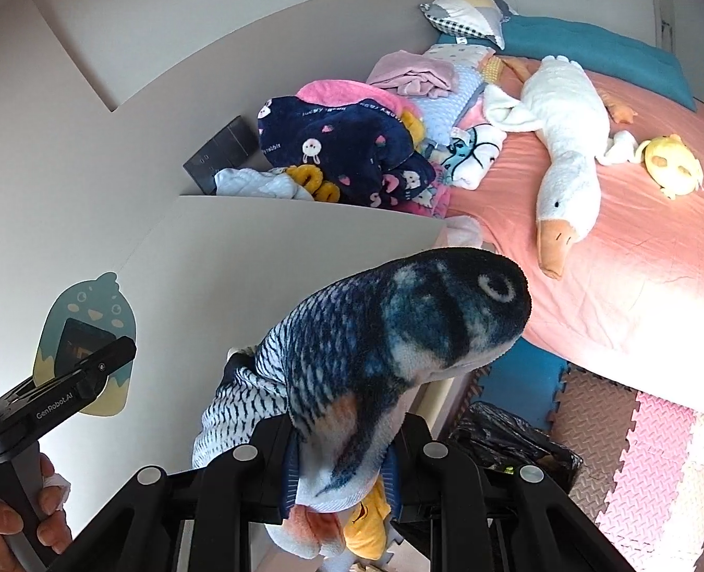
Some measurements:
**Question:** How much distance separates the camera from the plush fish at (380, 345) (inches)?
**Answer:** It's about 3.4 in away.

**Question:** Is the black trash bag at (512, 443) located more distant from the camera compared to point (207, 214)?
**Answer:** Yes.

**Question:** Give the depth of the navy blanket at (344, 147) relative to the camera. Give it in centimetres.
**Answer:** About 48.3 cm.

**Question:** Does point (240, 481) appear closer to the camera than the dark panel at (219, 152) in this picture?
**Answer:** Yes.

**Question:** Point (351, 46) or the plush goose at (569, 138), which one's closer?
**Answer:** It looks like the plush goose at (569, 138) is nearer.

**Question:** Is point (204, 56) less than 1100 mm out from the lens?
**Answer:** Yes.

